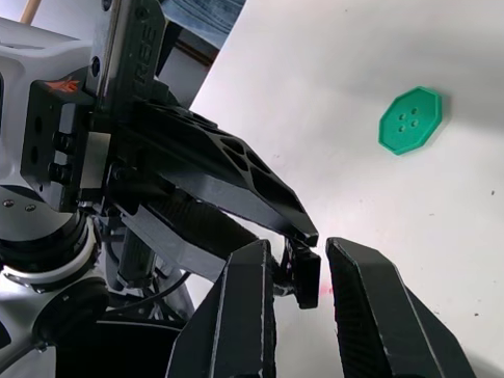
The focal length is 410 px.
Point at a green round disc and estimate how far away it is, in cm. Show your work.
Pixel: (412, 120)
Edge pixels: (389, 150), (432, 90)
Apparent size = sqrt((432 - 389)**2 + (150 - 90)**2) = 74 px
Physical size ~ 4.5 cm
Depth = focal length * physical size / apparent size = 410 * 4.5 / 74 = 24.9 cm
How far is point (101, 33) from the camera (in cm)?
12.8
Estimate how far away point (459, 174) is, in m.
0.229
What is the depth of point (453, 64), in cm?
26.0
